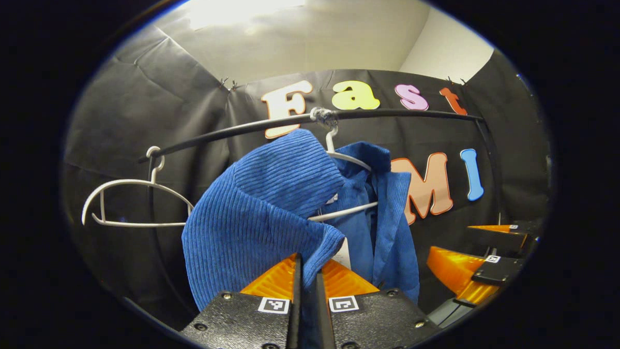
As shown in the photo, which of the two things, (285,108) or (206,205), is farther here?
(285,108)

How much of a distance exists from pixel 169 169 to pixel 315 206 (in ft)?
1.660

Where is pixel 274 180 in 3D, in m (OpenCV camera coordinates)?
(-0.028, 0.006, 0.129)

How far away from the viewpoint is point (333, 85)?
772 mm

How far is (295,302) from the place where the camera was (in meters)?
0.064

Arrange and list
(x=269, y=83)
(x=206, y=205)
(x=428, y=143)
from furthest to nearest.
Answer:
(x=269, y=83) → (x=428, y=143) → (x=206, y=205)

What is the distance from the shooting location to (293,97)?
2.459ft

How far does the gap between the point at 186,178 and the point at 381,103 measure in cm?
92.0

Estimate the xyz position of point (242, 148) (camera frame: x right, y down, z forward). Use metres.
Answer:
(-0.320, -0.139, 0.729)

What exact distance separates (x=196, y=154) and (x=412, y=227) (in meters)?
0.887

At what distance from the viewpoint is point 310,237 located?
0.403 ft

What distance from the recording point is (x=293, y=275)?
9.3 centimetres

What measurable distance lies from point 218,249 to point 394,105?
904 mm

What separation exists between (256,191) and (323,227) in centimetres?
6.1

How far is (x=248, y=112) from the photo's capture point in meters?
0.797

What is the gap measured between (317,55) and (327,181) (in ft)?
7.835

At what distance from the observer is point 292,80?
2.734ft

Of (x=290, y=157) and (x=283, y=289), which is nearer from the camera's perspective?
(x=283, y=289)

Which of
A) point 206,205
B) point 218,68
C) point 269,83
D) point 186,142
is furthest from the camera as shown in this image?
point 218,68

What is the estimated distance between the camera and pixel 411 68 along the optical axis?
1.528m

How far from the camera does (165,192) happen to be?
0.334 metres

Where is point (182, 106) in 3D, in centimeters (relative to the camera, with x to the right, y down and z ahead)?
(-51.1, -31.3, 46.2)
